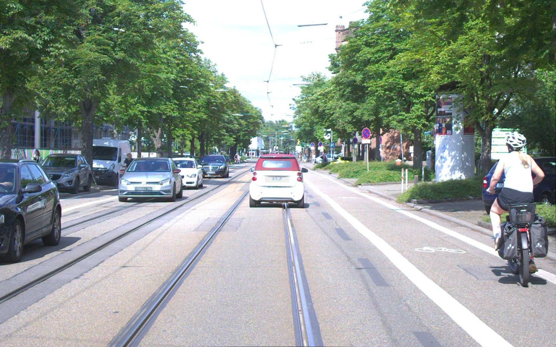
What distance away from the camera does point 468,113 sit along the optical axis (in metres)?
38.5

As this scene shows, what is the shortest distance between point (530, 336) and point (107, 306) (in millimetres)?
4054

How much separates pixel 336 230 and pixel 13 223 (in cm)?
804

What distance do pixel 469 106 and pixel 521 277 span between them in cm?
2773

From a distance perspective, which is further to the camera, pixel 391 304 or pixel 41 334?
pixel 391 304

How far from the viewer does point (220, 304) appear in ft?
32.7

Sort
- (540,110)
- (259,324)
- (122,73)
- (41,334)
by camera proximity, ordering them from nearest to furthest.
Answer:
(41,334) < (259,324) < (540,110) < (122,73)

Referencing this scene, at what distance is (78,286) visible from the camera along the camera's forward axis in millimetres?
11297

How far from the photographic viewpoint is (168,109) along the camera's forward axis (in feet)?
243

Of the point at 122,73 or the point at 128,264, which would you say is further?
the point at 122,73

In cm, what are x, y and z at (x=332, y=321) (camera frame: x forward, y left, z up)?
(907, -52, -138)

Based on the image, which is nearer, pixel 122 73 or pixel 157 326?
pixel 157 326

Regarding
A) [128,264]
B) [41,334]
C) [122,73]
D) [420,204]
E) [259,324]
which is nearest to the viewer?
[41,334]

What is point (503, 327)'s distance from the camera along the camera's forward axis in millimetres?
9147

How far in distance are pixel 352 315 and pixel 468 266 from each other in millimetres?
4945

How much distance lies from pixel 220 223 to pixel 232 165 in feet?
140

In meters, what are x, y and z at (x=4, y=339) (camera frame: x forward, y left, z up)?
(8.20, 2.25, -1.39)

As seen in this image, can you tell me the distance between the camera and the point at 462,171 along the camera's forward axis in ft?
127

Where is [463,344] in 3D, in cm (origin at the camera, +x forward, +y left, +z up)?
(822, -155, -144)

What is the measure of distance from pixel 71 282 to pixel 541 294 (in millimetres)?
5447

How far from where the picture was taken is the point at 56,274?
12.5 m

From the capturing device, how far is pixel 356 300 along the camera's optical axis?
34.2ft

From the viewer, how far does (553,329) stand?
9.01 m
